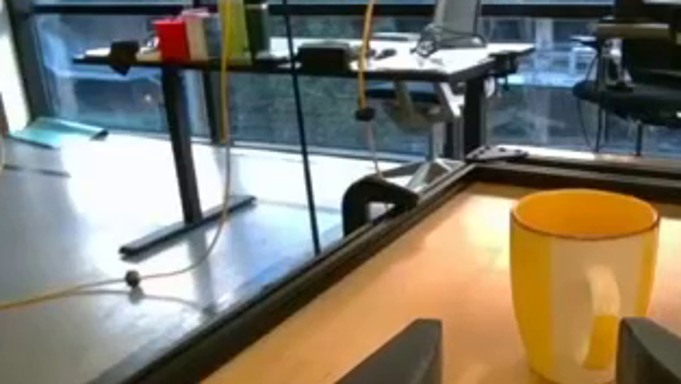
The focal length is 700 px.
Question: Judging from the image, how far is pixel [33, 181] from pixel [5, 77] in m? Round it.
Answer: about 0.9 meters

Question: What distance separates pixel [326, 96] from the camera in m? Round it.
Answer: about 3.6 meters

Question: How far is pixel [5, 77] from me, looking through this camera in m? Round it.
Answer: about 4.6 meters

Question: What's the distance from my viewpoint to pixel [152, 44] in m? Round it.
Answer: about 2.7 meters

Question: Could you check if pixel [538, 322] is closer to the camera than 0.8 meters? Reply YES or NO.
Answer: YES

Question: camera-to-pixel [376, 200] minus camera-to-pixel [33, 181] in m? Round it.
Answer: about -3.4 meters

